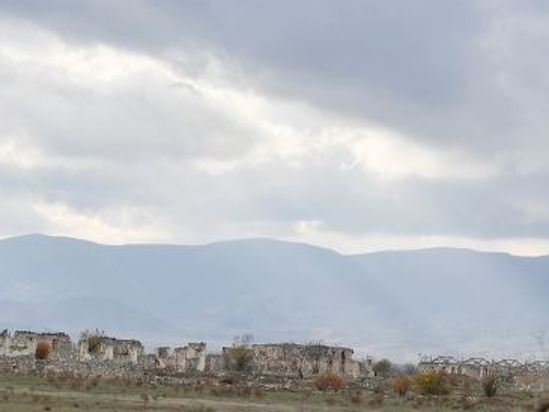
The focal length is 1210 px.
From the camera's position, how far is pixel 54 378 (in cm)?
6403

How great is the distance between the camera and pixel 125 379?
69777 mm

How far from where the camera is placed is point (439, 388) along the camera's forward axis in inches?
2788

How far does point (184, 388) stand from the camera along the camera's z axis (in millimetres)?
63083

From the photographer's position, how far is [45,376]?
65558 mm

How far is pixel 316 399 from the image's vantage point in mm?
59809
